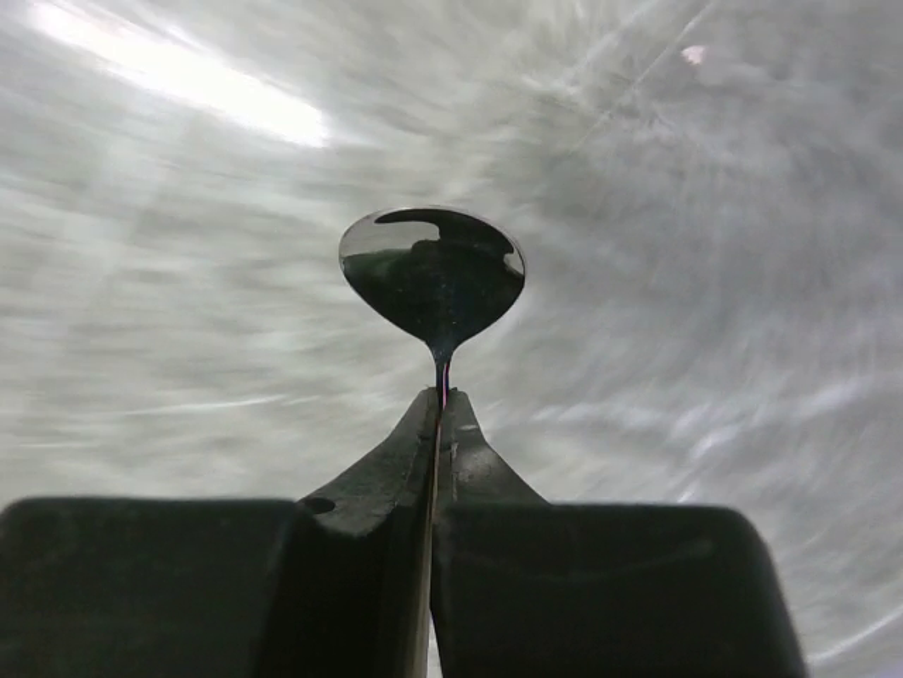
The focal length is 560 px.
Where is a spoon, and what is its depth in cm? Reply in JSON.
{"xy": [433, 269], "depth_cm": 12.0}
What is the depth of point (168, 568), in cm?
3.1
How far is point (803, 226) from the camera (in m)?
0.16
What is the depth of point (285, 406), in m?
0.23
